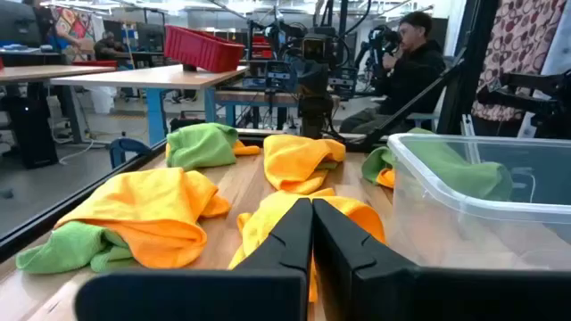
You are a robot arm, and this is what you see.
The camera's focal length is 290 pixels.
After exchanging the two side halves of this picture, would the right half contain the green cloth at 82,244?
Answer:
yes
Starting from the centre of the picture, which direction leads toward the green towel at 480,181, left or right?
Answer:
right
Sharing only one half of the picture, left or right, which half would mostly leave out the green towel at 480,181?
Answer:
left
